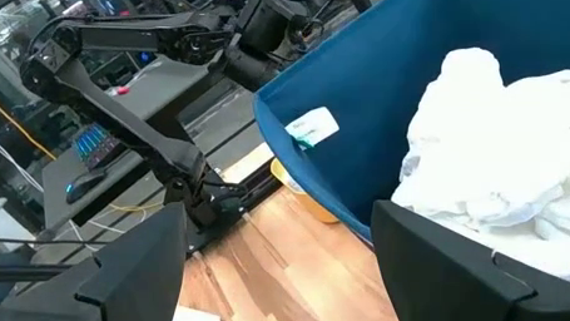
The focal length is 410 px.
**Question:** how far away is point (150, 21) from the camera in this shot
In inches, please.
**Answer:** 21.2 inches

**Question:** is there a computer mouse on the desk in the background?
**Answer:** Yes, there's a dark mouse on the desk near the keyboard.

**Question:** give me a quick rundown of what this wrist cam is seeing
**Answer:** Two dark gripper fingers frame the bottom of the view, over a light wood-look surface. A blue open container with crumpled white material in it fills the right side, and a black robot arm stands on the left. Behind the arm there's a grey desk with a keyboard and mouse, plus some loose cables.

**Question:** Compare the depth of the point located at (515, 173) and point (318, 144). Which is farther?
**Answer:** Point (318, 144)

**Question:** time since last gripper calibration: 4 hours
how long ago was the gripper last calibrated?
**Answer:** It was last calibrated 4 hours ago.

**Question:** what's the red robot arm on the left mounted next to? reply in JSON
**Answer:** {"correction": "the robot arm on the left is black, not red", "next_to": "blue container"}

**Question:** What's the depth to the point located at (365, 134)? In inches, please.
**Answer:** 18.5 inches

